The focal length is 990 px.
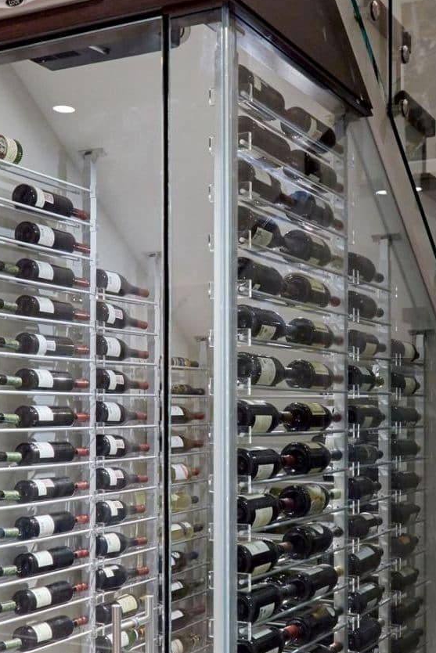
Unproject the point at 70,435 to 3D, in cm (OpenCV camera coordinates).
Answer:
(-34, 25, 228)

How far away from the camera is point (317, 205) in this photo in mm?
2582

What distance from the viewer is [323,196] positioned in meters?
2.63

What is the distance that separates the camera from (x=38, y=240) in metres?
2.33

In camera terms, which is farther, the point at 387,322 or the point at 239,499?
the point at 387,322

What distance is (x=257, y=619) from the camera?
7.15ft

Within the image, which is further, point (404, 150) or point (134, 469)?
point (404, 150)

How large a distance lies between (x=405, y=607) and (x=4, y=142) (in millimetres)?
1856

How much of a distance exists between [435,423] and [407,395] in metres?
0.28

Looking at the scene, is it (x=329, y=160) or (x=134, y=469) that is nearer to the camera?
(x=134, y=469)

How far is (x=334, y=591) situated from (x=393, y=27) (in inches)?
60.4

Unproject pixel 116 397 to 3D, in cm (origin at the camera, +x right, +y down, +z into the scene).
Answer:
(-23, 16, 222)

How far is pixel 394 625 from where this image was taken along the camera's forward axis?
3.02 m

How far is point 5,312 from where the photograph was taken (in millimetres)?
2361

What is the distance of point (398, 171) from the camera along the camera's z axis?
3.04m

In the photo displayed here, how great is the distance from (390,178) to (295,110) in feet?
2.15

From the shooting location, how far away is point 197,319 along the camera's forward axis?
212 centimetres

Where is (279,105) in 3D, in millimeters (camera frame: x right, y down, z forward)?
(143, -513, 2370)

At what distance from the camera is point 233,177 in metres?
2.12

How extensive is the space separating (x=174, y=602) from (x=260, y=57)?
1.22m

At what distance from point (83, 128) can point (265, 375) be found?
69 cm
